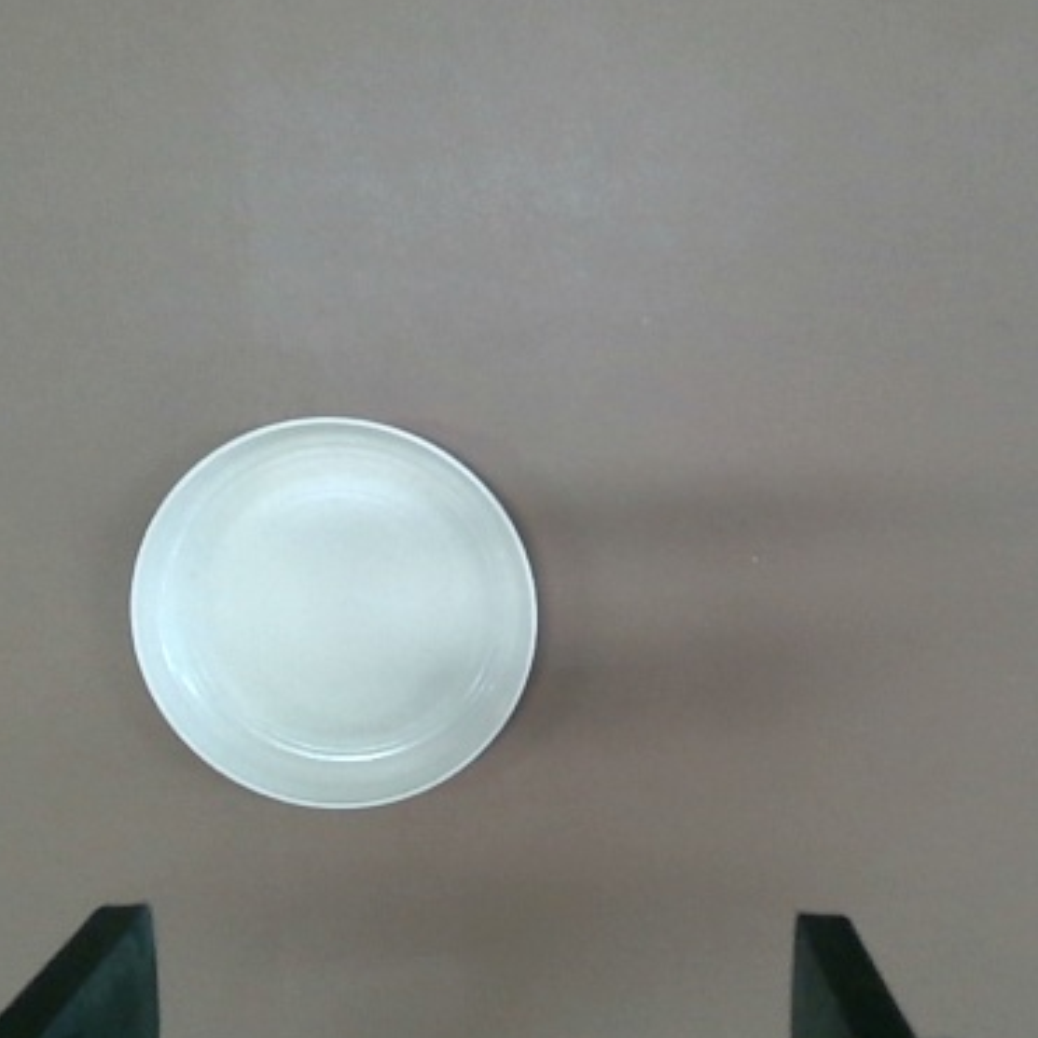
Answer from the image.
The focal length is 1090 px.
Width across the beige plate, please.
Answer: 7.9 inches
